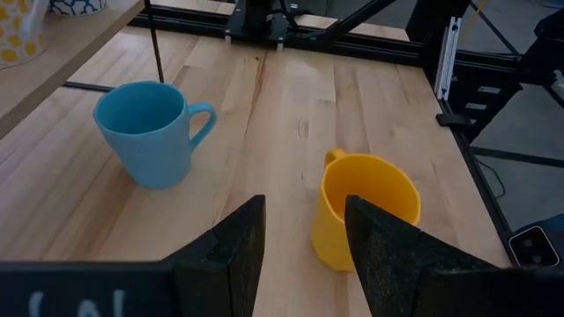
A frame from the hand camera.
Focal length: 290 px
What's the remaining forward stroke to the shelf board located at (77, 35) (centimeters)? Answer: 19.9 centimeters
Tell me whether the white handle located at (32, 23) is above or below the gripper axis in the wrist view, and how far. [centimeters] Answer: 8.4 centimeters up
Which direction, left or right, aligns the end effector with the shelf board located at (77, 35)? Answer: left
Would the hand remain short of the blue mug located at (144, 114) following a 60 centimeters forward move along its axis? Answer: no
